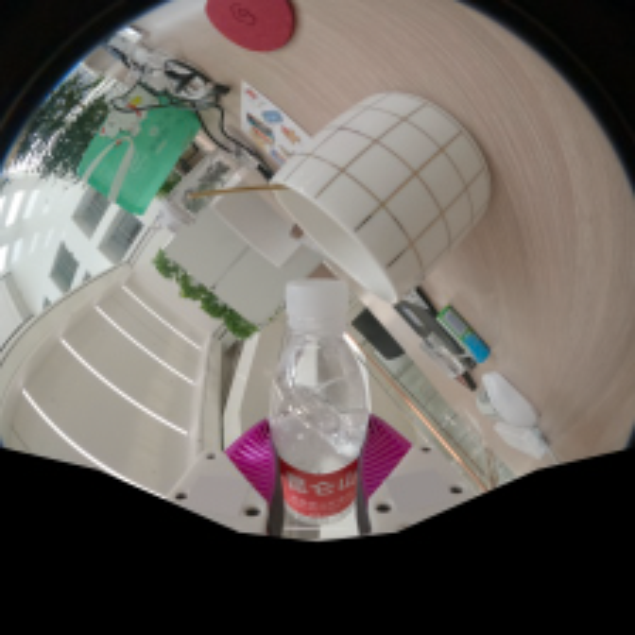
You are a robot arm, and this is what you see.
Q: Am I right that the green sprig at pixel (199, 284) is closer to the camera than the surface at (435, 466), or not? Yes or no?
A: no
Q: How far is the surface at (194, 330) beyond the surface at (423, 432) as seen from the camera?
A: 3.59 meters
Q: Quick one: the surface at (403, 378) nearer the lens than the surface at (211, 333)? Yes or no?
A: yes
